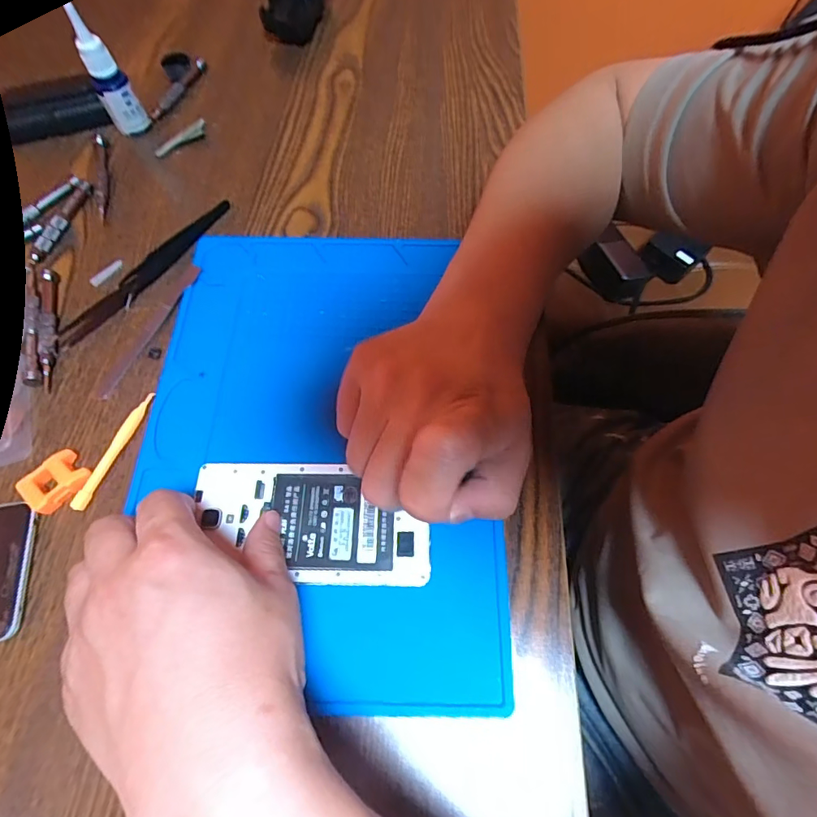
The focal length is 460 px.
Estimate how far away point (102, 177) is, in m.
0.389
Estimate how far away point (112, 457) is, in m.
0.290
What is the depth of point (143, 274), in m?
0.350
